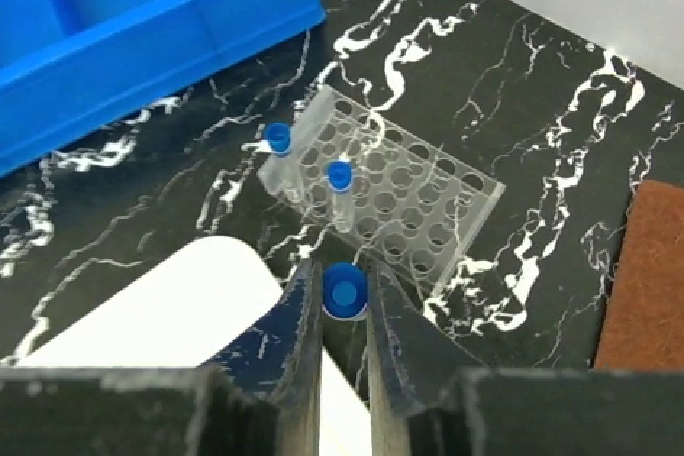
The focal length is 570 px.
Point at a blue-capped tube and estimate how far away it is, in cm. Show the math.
Position in the image: (345, 290)
Opposite edges: (345, 262), (345, 320)
Size in pixels = 320 − 262 = 58 px
Actual size ≈ 1.5 cm
Depth = focal length × actual size / size in pixels = 570 × 1.5 / 58 = 14.7 cm
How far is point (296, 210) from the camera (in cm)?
37.7
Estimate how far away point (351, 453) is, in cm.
31.9
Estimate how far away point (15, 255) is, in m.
0.38
